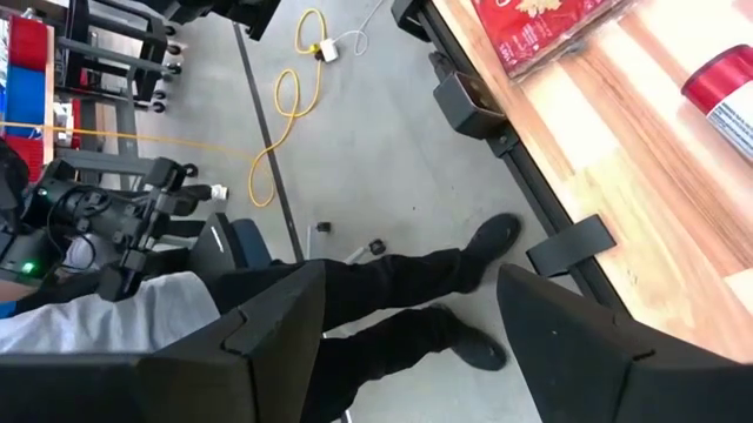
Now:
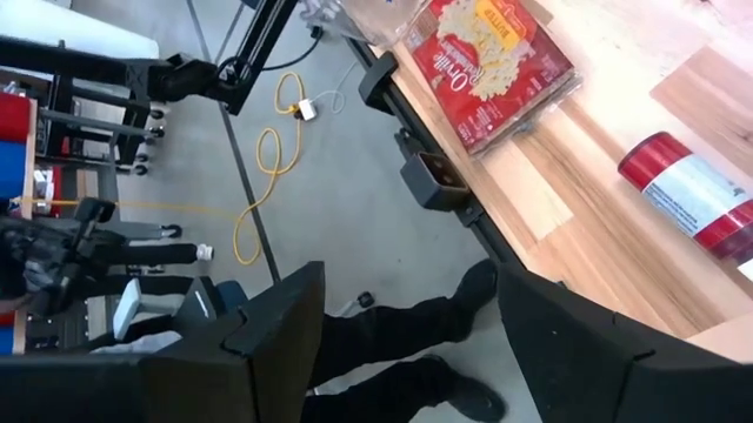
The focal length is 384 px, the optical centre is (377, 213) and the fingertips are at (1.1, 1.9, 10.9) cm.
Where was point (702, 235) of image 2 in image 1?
out of view
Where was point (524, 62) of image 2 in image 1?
out of view
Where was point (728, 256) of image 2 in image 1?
out of view
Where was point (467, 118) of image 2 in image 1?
[511, 37]
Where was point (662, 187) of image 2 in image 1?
[734, 107]
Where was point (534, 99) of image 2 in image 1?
[591, 13]
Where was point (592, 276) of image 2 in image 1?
[632, 211]
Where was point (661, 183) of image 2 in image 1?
[733, 103]
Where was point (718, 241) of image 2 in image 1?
out of view
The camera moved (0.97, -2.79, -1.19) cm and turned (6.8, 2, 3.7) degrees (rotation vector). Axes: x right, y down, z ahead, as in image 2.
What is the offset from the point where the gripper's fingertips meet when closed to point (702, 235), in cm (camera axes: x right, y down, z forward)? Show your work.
Same point in image 1: out of view, so can't triangulate
Estimated depth ~ 21.2 cm
Right of the camera ~ 18.2 cm
Down from the camera ~ 1.2 cm
Offset = (right, down, depth) - fingertips = (18.2, 1.2, 21.2) - (1.1, 1.9, 10.9) = (17.1, -0.7, 10.3) cm
Between the fingers? no
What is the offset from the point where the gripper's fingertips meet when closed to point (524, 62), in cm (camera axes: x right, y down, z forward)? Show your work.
Same point in image 1: out of view, so can't triangulate
Estimated depth ~ 30.8 cm
Right of the camera = (x - centre x) * depth / focal length = (524 - 377) * 30.8 / 384 = 11.8 cm
Down from the camera = (y - centre y) * depth / focal length = (62 - 213) * 30.8 / 384 = -12.1 cm
Offset = (right, down, depth) - fingertips = (11.8, -12.1, 30.8) - (1.1, 1.9, 10.9) = (10.7, -14.0, 19.9) cm
Between the fingers? no
